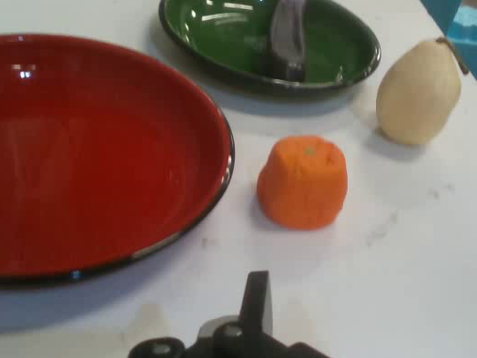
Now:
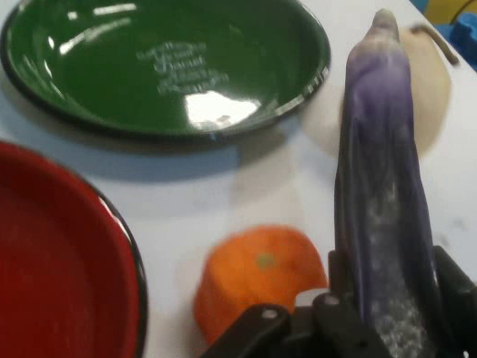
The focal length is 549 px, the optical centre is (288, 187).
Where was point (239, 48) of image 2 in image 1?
[317, 49]
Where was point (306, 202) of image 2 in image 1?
[342, 149]
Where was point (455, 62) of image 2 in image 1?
[466, 72]
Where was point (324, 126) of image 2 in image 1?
[365, 110]
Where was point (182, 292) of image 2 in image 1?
[250, 174]
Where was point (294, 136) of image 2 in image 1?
[342, 109]
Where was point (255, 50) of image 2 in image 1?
[328, 52]
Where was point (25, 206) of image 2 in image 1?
[164, 100]
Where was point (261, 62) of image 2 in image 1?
[331, 61]
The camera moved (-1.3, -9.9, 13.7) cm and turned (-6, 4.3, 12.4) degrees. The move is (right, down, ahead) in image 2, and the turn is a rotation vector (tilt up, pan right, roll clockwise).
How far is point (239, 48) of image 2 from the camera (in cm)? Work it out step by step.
Match in image 1: (317, 49)
Lens distortion: small
With the camera's turn undone = (317, 49) rotated by (6, -4.3, -12.4) degrees = (239, -12)
Parallax in y = -12 - 48 = -60 px
Pixels from centre = -12 - 187 = -199 px
Depth = (focal length × move down - pixels from centre × move ahead) / parallax = (549 × (-9.9) - (-199) × 13.7) / (-60) = (-5435.1 - (-2726.3)) / (-60) = -2708.8 / (-60) = 45.1 cm
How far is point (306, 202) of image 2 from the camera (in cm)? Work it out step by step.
Match in image 1: (342, 149)
Lens distortion: small
With the camera's turn undone = (342, 149) rotated by (6, -4.3, -12.4) degrees = (286, 85)
Parallax in y = 85 - 202 = -117 px
Pixels from centre = 85 - 187 = -102 px
Depth = (focal length × move down - pixels from centre × move ahead) / parallax = (549 × (-9.9) - (-102) × 13.7) / (-117) = (-5435.1 - (-1397.4)) / (-117) = -4037.7 / (-117) = 34.5 cm
